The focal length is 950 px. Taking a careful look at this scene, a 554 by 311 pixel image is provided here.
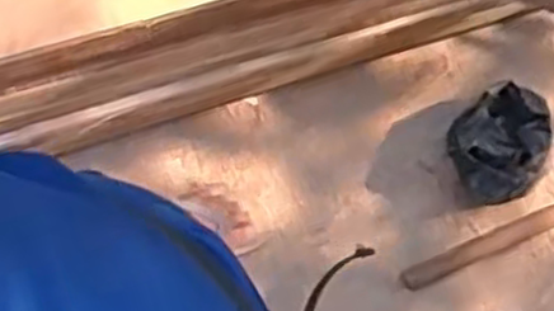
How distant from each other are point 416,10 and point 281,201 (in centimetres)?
36.9

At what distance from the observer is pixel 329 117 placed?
4.873 feet

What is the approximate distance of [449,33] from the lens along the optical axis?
4.869 ft

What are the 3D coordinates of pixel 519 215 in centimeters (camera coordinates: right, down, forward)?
(37.9, 9.4, 148.2)

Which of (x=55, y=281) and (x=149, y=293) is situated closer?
(x=55, y=281)

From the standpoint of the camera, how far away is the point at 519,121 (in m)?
1.44

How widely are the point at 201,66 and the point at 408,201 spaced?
0.42m

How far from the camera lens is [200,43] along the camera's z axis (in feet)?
3.98

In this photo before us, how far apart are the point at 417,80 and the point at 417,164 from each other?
13.5 centimetres

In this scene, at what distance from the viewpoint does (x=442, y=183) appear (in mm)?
1495

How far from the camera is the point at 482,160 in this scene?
1407 millimetres

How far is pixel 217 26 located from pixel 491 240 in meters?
0.58

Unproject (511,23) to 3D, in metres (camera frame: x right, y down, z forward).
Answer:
(0.380, -0.214, 1.519)

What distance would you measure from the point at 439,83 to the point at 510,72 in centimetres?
11.6

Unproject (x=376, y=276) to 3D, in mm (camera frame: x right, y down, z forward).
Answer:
(154, 185, 1473)

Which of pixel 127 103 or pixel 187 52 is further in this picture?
pixel 127 103

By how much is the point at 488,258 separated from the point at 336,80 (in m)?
0.36

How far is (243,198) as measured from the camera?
147.8 centimetres

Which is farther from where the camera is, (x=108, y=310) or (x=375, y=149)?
(x=375, y=149)

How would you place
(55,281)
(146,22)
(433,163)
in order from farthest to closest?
(433,163)
(146,22)
(55,281)

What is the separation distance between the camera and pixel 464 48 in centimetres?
151.6

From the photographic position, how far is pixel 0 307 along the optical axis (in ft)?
1.02

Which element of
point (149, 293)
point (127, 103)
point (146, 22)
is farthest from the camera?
point (127, 103)
